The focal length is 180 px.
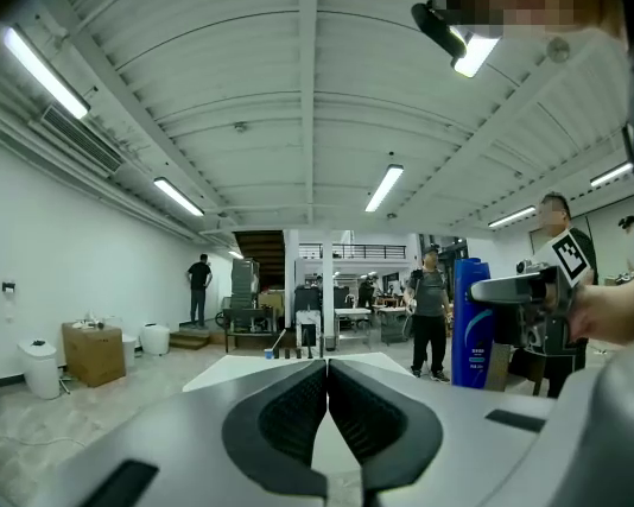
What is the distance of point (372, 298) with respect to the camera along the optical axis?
4413 millimetres

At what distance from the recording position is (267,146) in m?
2.099

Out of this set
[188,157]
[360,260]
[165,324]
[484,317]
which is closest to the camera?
[484,317]

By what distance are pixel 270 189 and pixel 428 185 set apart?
2.695 metres

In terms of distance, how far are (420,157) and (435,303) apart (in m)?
1.942

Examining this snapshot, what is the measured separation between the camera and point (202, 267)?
4.140 m

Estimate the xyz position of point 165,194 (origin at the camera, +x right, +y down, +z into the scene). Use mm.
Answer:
(-2838, -1167, 2775)

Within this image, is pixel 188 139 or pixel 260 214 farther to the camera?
pixel 260 214

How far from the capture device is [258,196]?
10.798 ft

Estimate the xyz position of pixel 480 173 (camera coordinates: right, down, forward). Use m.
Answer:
(2.577, -1.340, 2.150)

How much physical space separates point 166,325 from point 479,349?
496.1 centimetres

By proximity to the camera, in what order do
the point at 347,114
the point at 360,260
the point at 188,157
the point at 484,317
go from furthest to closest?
the point at 360,260 → the point at 188,157 → the point at 347,114 → the point at 484,317

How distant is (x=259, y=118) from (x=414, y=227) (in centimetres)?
408.4

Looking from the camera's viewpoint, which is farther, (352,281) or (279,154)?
(352,281)

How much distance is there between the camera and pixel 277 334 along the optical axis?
11.238ft

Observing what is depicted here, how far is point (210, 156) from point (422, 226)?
15.320ft

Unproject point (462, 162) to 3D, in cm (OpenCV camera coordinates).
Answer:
(197.3, -130.9, 192.9)

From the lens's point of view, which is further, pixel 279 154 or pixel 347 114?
pixel 279 154

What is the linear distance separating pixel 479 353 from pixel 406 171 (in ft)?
9.555

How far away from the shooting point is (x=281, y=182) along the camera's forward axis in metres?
2.882

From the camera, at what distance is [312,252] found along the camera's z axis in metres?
5.679

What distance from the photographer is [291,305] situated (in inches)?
163.54

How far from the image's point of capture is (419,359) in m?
1.900
